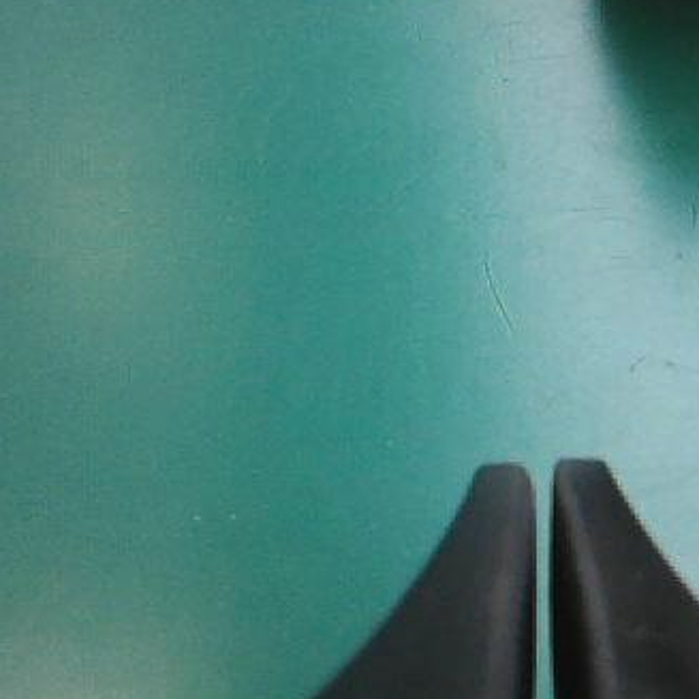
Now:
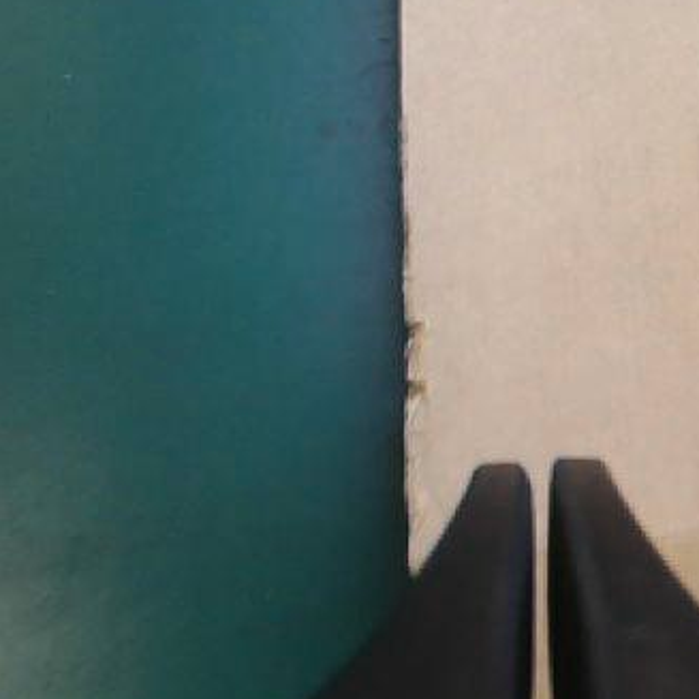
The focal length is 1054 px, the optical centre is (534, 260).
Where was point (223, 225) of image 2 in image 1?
out of view
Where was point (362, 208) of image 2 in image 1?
out of view
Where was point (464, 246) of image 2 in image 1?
out of view
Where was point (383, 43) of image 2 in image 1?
out of view
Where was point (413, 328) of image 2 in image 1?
out of view
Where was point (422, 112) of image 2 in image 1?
out of view
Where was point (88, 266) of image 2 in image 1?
out of view
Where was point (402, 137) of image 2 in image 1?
out of view
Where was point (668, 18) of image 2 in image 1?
out of view
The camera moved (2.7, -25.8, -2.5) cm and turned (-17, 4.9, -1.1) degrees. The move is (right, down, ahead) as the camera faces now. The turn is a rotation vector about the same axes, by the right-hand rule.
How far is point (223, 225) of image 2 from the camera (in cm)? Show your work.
Same point in image 1: out of view, so can't triangulate
Depth ≈ 30.2 cm
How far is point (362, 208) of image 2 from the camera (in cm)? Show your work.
Same point in image 1: out of view, so can't triangulate
Depth ≈ 30.7 cm
